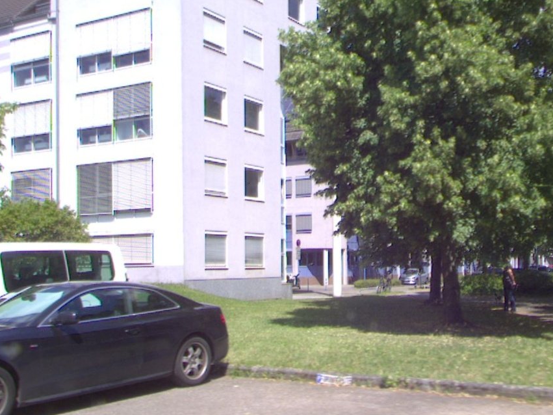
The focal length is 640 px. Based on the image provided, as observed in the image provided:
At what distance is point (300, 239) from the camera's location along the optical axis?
55.1 metres

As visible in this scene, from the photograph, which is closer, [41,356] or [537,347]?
[41,356]

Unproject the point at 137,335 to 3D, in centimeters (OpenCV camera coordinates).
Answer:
(-161, 144, 750)

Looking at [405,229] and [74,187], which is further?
[74,187]

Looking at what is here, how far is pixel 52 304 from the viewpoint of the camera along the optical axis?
700cm

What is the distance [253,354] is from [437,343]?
3538 mm

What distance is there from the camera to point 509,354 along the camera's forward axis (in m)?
9.80

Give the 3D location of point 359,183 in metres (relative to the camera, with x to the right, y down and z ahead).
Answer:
(1.82, -0.50, 13.99)

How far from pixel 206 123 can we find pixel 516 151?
17707 mm

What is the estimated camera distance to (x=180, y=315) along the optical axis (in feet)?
27.3

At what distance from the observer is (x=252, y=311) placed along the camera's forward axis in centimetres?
2051

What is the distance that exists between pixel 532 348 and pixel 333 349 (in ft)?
11.4

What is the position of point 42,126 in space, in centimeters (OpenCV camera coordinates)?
(-1084, -358, 3119)

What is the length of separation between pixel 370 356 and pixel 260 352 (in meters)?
1.80

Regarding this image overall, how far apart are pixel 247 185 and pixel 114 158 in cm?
654

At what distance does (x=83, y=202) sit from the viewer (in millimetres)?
29757

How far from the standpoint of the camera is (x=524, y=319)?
16.6 metres

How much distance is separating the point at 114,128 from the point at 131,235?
4.59 metres

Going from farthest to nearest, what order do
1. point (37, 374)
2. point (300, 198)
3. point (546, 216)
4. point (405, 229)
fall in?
point (300, 198), point (405, 229), point (546, 216), point (37, 374)

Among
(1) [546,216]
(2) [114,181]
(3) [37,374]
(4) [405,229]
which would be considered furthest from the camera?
(2) [114,181]

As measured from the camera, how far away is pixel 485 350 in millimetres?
10323

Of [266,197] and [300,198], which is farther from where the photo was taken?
[300,198]

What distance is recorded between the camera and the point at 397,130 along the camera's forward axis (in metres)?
12.2
